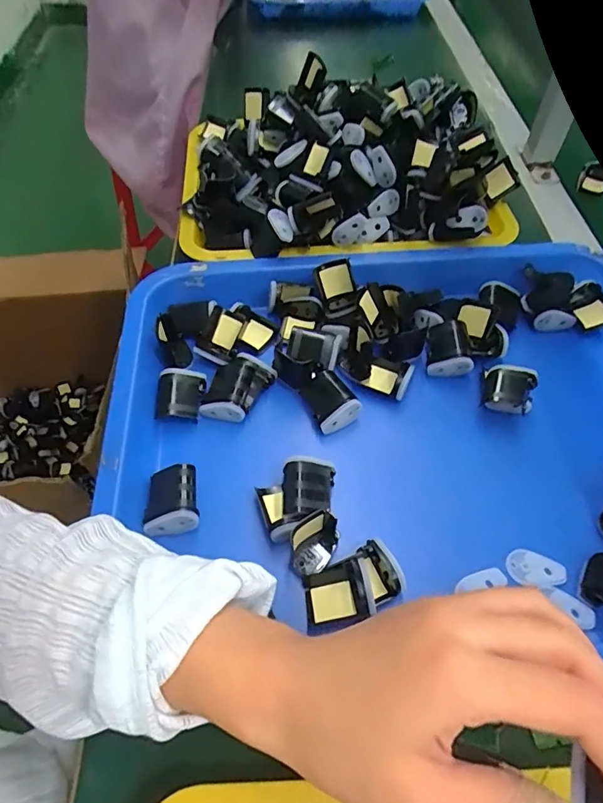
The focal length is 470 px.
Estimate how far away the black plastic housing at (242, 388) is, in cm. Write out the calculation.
Edge pixels: (258, 359), (210, 418)
Real span ≈ 6.0 cm
Apparent span = √((258 - 210)² + (418 - 359)²) = 76 px
Depth = focal length · real span / apparent span = 470 · 6.0 / 76 = 37.1 cm
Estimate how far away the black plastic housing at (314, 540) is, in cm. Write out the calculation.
Edge pixels: (314, 512), (314, 574)
Real span ≈ 4.0 cm
Apparent span = 574 - 512 = 62 px
Depth = focal length · real span / apparent span = 470 · 4.0 / 62 = 30.3 cm
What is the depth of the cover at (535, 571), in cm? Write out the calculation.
Edge pixels: (505, 561), (566, 581)
Real span ≈ 4.1 cm
Apparent span = √((566 - 505)² + (581 - 561)²) = 64 px
Depth = focal length · real span / apparent span = 470 · 4.1 / 64 = 30.1 cm
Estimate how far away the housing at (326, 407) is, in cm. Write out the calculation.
Edge pixels: (314, 373), (344, 428)
Real span ≈ 4.8 cm
Apparent span = √((344 - 314)² + (428 - 373)²) = 63 px
Depth = focal length · real span / apparent span = 470 · 4.8 / 63 = 35.8 cm
